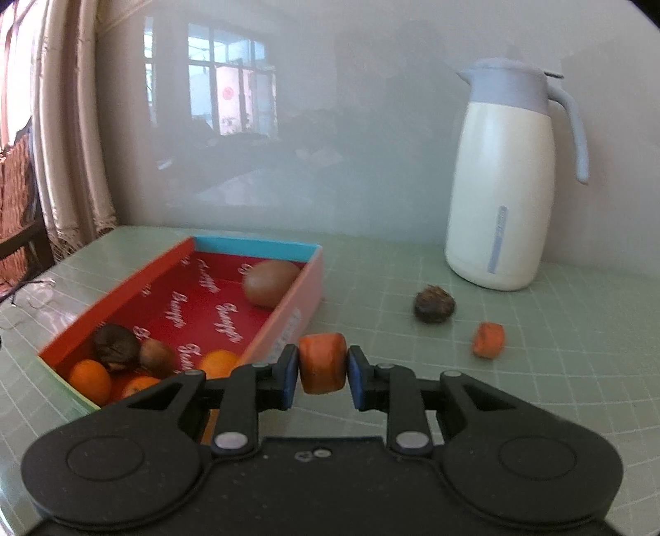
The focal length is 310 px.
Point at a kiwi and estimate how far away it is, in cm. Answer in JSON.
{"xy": [270, 282], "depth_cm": 29.3}
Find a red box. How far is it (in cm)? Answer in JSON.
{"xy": [135, 288], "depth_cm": 26.9}
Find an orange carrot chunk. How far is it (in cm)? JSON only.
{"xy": [322, 359], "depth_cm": 11.5}
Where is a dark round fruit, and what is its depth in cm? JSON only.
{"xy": [114, 346], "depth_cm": 21.7}
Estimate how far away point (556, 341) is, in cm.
24.0
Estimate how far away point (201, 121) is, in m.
0.481
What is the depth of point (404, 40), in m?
0.326
